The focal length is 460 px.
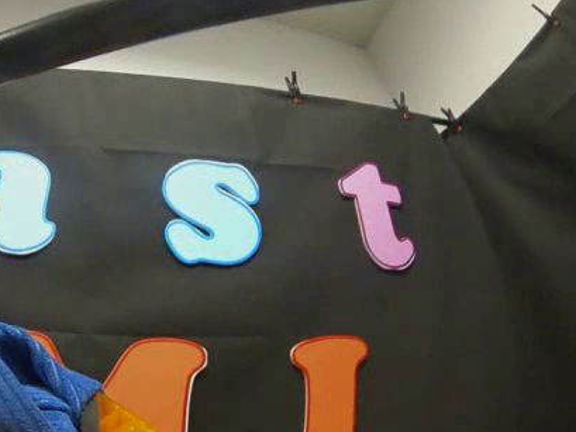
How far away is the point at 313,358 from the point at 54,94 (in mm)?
812

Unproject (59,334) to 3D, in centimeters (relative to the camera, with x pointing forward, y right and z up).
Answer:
(60.9, -33.3, -21.3)

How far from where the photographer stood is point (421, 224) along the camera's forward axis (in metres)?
1.107

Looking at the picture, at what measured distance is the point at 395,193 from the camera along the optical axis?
111.4 centimetres

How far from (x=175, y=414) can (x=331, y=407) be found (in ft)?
0.924

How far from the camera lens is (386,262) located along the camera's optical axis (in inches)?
38.41

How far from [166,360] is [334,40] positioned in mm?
2448

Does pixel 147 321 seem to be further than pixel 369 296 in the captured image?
No

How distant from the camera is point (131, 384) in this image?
618mm

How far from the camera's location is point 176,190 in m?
0.842

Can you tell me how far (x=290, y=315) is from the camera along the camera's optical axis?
802 mm

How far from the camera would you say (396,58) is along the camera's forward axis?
2.454 meters

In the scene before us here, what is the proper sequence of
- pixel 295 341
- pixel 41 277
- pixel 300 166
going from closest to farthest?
pixel 41 277
pixel 295 341
pixel 300 166

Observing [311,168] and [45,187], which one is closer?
[45,187]

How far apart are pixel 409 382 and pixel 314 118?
0.725m

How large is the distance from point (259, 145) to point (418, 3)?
5.994 ft

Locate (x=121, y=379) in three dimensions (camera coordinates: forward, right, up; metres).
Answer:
(0.615, -0.228, -0.284)

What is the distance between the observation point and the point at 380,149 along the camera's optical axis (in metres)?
1.200

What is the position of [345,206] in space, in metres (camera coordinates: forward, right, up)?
(1.013, 0.131, 0.023)

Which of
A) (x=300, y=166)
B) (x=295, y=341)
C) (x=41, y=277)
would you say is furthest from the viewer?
(x=300, y=166)

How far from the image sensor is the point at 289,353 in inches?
30.04

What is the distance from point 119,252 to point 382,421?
0.617 meters

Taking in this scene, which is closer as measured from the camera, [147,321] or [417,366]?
[147,321]
